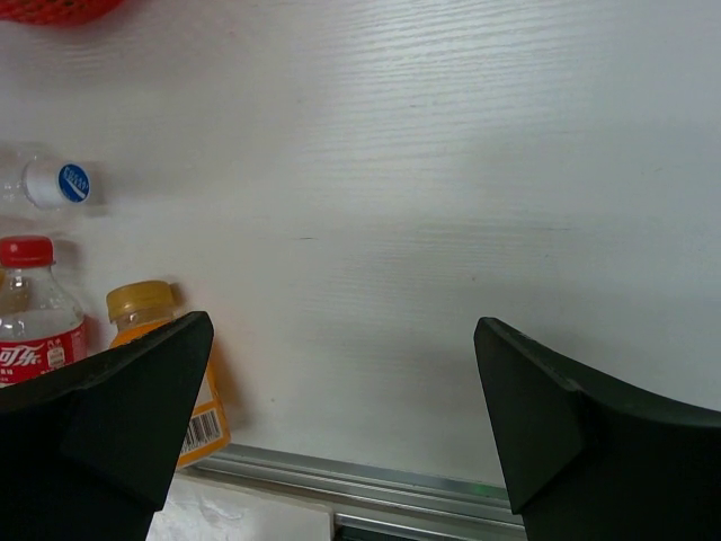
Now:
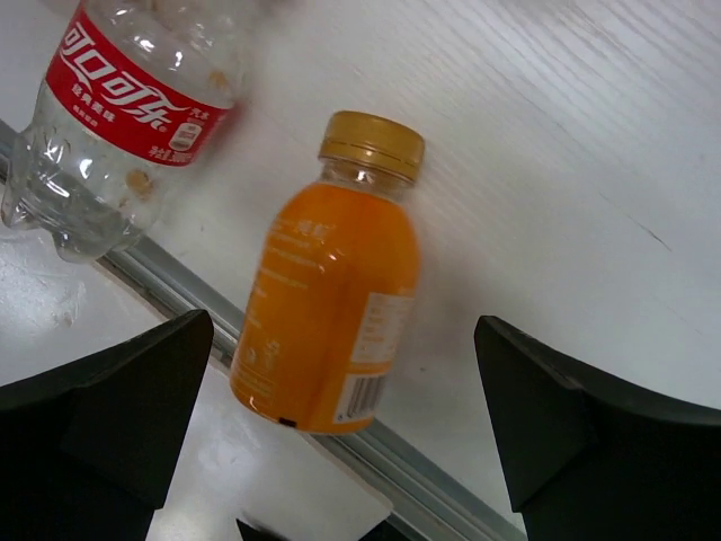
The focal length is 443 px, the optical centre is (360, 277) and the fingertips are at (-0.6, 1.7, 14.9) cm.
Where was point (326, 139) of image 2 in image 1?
[108, 312]
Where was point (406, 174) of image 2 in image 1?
[165, 302]
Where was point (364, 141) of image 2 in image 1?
[123, 301]
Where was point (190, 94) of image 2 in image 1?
[40, 336]
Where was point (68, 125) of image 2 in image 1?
out of view
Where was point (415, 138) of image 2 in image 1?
[152, 282]
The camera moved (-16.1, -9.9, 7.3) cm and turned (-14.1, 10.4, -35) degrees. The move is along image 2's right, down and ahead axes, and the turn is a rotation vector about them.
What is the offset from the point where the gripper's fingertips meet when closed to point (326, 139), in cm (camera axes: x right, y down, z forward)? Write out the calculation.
Match in image 1: (108, 312)
Lens distortion: small
Corrected for the turn = (108, 312) rotated by (14.1, -10.4, 35) degrees = (41, -4)
Disparity in x = 41 - 326 = -285 px
Pixels from centre = 41 - 360 = -319 px
Depth = (focal length * move right - pixels from centre * move ahead) / disparity = (443 * (-16.1) - (-319) * 7.3) / (-285) = (-7132.3 - (-2328.7)) / (-285) = -4803.6 / (-285) = 16.9 cm
Right of the camera = (x - centre x) * depth / focal length = (326 - 360) * 16.9 / 443 = -1.3 cm
Down from the camera = (y - centre y) * depth / focal length = (139 - 277) * 16.9 / 443 = -5.3 cm
From the fingertips = (right, down, depth) - fingertips = (-1.3, -5.3, 16.9) - (-0.6, 1.7, 14.9) = (-0.7, -7.0, 2.0) cm
Would closing now pinch that exact spot? no
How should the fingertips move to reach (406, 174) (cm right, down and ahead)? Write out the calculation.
Match in image 1: (165, 302)
Lens distortion: small
Corrected for the turn = (165, 302) rotated by (14.1, -10.4, 35) degrees = (111, 32)
Disparity in x = 111 - 406 = -295 px
Pixels from centre = 111 - 360 = -249 px
Depth = (focal length * move right - pixels from centre * move ahead) / disparity = (443 * (-16.1) - (-249) * 7.3) / (-295) = (-7132.3 - (-1817.7)) / (-295) = -5314.6 / (-295) = 18.0 cm
Right of the camera = (x - centre x) * depth / focal length = (406 - 360) * 18.0 / 443 = 1.9 cm
Down from the camera = (y - centre y) * depth / focal length = (174 - 277) * 18.0 / 443 = -4.2 cm
From the fingertips = (right, down, depth) - fingertips = (1.9, -4.2, 18.0) - (-0.6, 1.7, 14.9) = (2.5, -5.9, 3.1) cm
Would closing now pinch that exact spot? no
